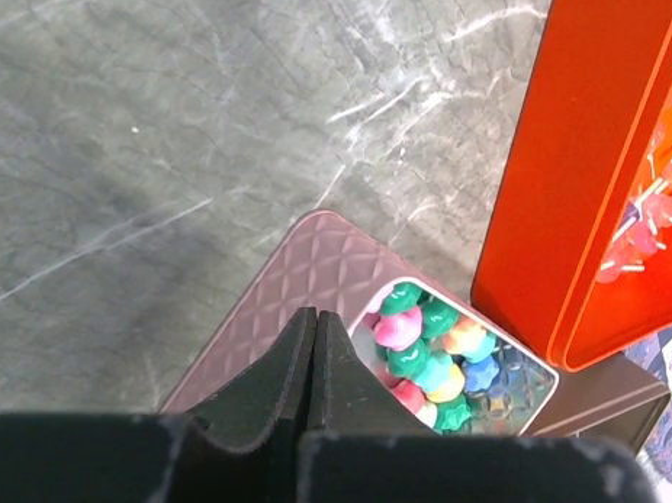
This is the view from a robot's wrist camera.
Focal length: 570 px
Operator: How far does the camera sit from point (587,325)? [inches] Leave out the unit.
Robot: 12.5
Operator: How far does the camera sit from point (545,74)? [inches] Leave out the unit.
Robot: 9.2
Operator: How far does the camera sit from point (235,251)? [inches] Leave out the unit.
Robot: 8.0
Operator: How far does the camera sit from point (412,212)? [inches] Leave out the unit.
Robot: 9.7
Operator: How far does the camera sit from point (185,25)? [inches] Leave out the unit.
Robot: 6.2
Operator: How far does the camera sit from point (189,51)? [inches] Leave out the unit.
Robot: 6.4
